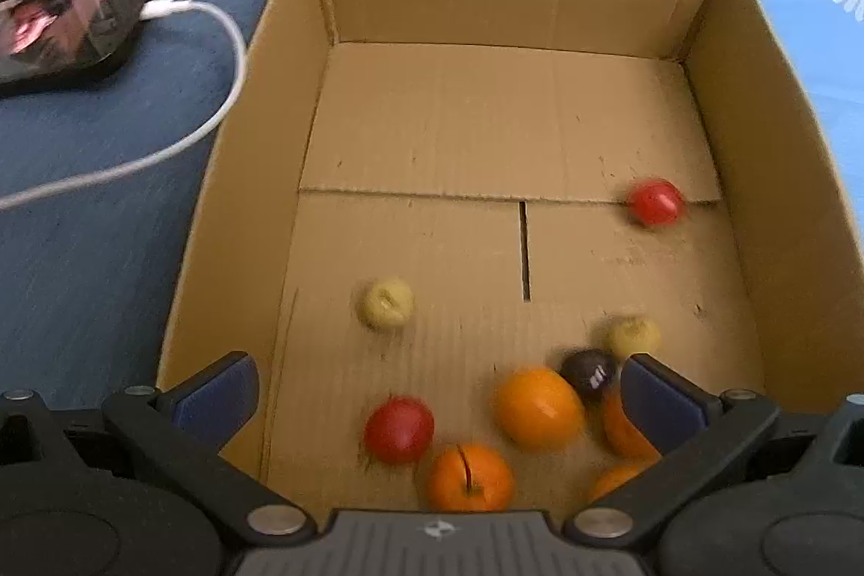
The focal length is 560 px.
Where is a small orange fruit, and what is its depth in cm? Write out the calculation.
Position in the image: (539, 411)
Endpoints: (506, 434), (570, 384)
Apparent span = √((570 - 506)² + (434 - 384)²) = 81 px
True span ≈ 3.8 cm
Depth = focal length × true span / apparent span = 560 × 3.8 / 81 = 26.3 cm
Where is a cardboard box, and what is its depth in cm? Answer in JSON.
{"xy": [456, 100], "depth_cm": 36.7}
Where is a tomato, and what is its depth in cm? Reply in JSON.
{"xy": [397, 434], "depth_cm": 23.7}
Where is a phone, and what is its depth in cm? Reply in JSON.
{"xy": [69, 33], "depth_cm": 20.3}
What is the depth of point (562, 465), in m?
0.25
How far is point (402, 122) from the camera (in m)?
0.36
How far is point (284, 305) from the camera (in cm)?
29.4
